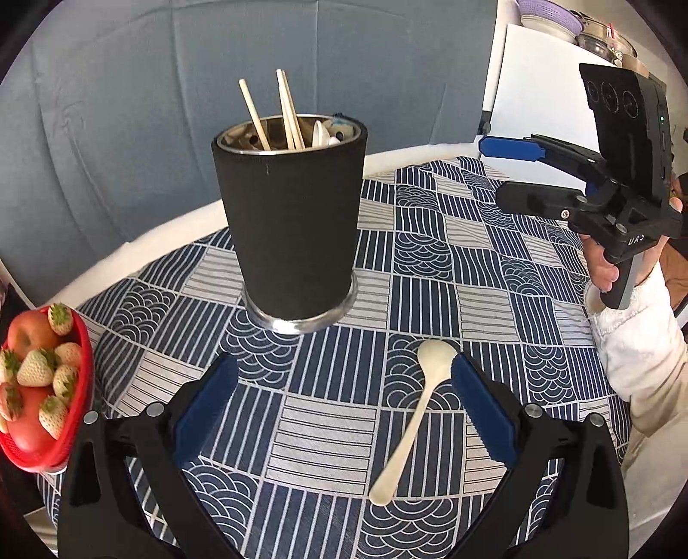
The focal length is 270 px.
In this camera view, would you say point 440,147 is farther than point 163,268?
Yes

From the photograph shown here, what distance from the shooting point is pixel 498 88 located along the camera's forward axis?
22.50 inches

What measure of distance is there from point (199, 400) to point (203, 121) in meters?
0.344

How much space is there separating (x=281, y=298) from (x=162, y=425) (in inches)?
6.08

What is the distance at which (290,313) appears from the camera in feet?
0.727

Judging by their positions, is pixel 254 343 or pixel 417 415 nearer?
pixel 417 415

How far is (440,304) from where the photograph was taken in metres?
0.261

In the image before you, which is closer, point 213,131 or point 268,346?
point 268,346

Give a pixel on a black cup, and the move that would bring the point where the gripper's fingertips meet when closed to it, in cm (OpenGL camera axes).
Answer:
[293,232], offset (-3.1, 6.4, -3.1)

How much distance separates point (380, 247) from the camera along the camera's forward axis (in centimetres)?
31.7

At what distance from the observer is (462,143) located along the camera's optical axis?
662 mm

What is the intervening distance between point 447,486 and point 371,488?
5.9cm

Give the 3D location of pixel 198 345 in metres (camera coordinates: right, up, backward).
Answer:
(-0.133, -0.060, -0.213)

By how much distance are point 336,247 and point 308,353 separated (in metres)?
0.094

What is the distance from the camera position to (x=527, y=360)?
0.214 m

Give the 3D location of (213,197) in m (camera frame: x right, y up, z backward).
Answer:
(-0.198, 0.127, -0.358)

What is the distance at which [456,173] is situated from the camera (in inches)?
19.44

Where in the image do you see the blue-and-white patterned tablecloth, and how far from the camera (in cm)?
(430, 267), 29.9 cm

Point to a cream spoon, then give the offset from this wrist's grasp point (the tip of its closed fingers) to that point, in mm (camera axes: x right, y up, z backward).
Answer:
[415,424], offset (56, -75, -45)

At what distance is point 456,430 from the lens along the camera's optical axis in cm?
17.4
